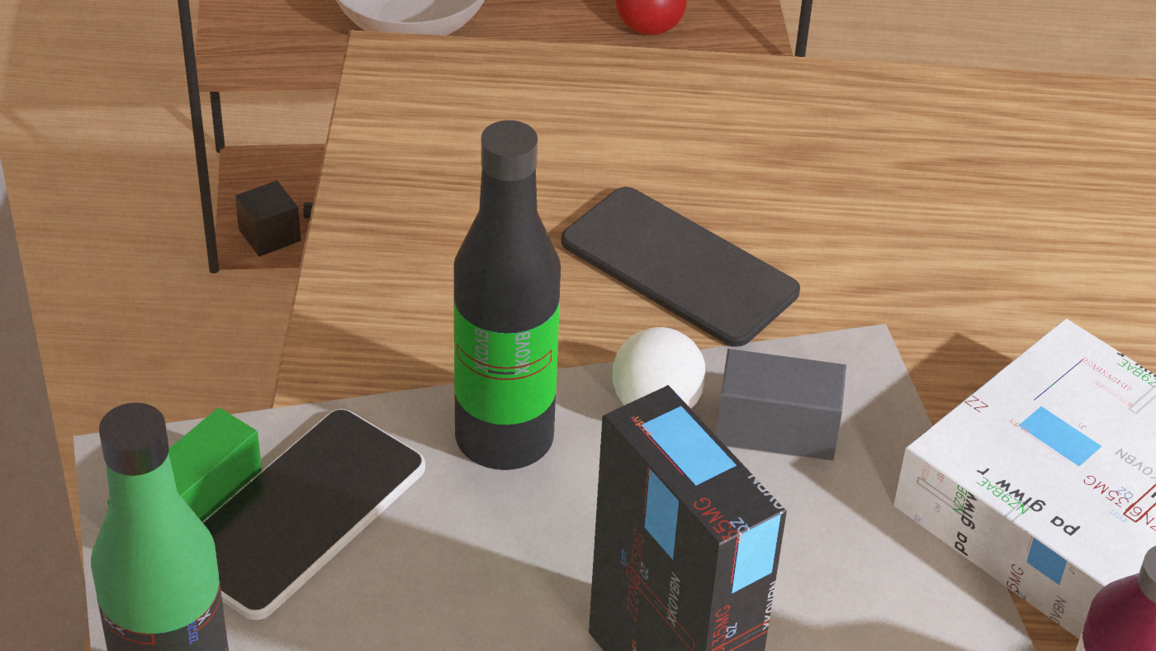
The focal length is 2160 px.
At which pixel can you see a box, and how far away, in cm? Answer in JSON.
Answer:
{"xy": [679, 536], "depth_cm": 105.3}

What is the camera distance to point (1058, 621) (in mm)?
1215

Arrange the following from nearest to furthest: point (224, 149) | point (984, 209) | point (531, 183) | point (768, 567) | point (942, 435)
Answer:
point (768, 567)
point (531, 183)
point (942, 435)
point (984, 209)
point (224, 149)

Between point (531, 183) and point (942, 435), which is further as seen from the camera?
point (942, 435)

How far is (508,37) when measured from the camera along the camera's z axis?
236.2 cm

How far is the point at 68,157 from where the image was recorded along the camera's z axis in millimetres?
2598

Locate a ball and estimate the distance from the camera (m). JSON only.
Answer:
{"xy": [659, 366], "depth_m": 1.278}

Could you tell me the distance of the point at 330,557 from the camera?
122.9cm

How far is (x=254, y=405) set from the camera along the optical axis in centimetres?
232.2

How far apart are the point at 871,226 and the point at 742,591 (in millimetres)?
451

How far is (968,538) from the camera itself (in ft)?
4.060

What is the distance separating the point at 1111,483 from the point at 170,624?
0.532 meters

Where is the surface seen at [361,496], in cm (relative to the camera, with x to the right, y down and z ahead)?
(-12.6, 9.9, 125.6)

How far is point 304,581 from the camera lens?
3.990 ft

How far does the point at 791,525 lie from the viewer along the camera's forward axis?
4.143ft

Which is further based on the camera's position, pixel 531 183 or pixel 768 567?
pixel 531 183

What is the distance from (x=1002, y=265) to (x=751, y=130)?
0.675 ft

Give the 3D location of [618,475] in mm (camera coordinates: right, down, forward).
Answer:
(20, 75, 1088)

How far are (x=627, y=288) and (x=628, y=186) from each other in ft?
0.330
